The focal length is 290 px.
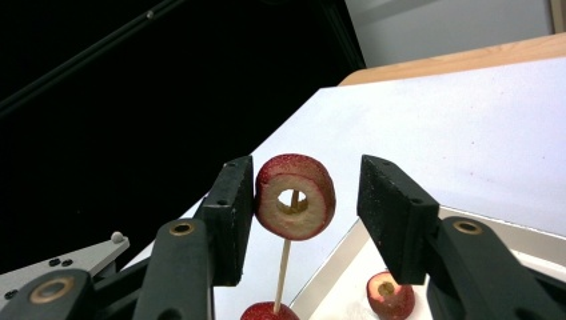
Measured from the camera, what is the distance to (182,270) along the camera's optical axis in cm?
5.7

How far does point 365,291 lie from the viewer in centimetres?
21.3

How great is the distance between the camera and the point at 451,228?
6.5 cm

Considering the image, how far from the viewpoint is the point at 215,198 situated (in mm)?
79

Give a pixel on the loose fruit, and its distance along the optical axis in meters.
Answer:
(390, 294), 0.182 meters

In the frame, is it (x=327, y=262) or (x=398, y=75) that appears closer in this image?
(x=327, y=262)

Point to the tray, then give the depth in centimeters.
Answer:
[534,243], 16.8 centimeters

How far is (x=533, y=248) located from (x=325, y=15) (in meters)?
1.387

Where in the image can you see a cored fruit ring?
(297, 196)

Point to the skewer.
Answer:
(283, 274)

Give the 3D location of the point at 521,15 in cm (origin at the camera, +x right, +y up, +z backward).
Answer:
(96.8, 58.6, -116.9)

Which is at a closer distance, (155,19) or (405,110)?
(405,110)

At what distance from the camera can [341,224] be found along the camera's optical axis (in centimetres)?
28.2

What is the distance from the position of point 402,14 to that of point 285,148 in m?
1.341

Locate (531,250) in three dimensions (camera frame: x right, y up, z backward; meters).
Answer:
(0.147, -0.053, -0.170)

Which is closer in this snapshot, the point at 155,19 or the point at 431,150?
the point at 431,150

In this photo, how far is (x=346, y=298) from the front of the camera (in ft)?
0.714

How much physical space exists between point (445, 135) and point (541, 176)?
99mm

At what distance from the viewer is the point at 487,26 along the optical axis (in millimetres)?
1260

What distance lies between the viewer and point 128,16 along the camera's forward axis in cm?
106.1

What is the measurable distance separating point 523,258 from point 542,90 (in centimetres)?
18.7
